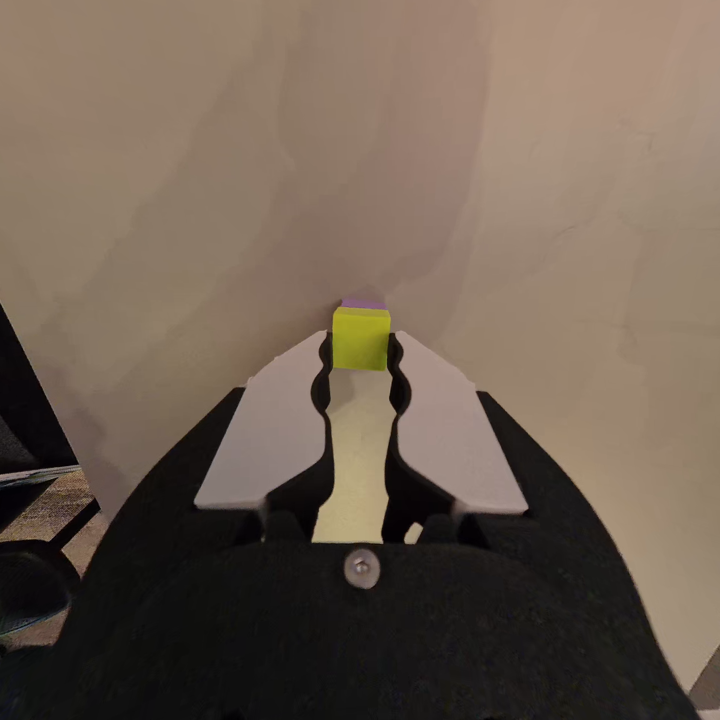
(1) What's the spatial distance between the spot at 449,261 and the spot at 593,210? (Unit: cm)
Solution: 8.1 cm
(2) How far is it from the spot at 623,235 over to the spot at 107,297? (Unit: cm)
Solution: 30.6 cm
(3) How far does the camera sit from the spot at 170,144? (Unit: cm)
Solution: 15.6 cm
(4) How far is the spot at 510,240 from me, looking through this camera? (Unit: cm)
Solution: 17.2 cm
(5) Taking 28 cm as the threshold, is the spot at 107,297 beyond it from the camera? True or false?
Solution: false
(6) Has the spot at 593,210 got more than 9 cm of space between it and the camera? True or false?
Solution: true
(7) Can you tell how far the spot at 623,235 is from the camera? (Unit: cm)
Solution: 17.1 cm
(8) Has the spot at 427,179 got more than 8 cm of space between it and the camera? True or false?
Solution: true
